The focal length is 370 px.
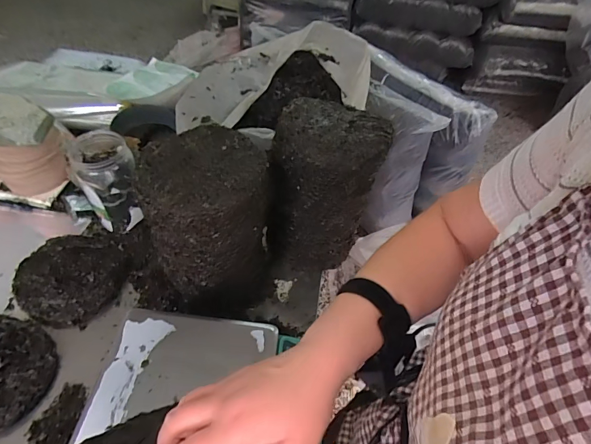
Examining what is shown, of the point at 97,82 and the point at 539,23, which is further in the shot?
the point at 539,23

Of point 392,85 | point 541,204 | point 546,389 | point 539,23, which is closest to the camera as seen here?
point 546,389

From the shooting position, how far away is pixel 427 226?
0.387 m

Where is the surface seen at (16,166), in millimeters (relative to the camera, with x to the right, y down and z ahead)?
(-665, -133, 881)

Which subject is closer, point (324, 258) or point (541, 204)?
point (541, 204)

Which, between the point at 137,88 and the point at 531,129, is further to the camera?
the point at 531,129

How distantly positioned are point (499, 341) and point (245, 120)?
95.0 cm

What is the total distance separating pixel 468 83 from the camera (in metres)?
2.526

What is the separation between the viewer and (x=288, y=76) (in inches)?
45.06

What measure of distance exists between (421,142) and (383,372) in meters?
0.931

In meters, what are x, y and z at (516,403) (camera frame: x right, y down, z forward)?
(0.103, 0.084, 0.172)

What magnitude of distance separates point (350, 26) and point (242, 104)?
5.931ft

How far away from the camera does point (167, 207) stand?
21.69 inches

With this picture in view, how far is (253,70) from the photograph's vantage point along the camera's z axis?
1.132 meters

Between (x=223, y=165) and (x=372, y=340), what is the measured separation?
388 mm

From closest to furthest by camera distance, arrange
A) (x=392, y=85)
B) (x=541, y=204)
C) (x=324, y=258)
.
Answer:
(x=541, y=204) < (x=324, y=258) < (x=392, y=85)

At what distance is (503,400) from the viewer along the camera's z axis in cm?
18.3

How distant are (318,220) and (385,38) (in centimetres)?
223.1

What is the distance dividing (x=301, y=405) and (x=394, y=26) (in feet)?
8.763

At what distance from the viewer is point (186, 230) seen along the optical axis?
561mm

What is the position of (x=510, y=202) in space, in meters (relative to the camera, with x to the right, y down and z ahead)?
(0.171, -0.015, 0.294)

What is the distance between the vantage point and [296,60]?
3.904ft

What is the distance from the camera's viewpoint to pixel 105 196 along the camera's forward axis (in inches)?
30.19
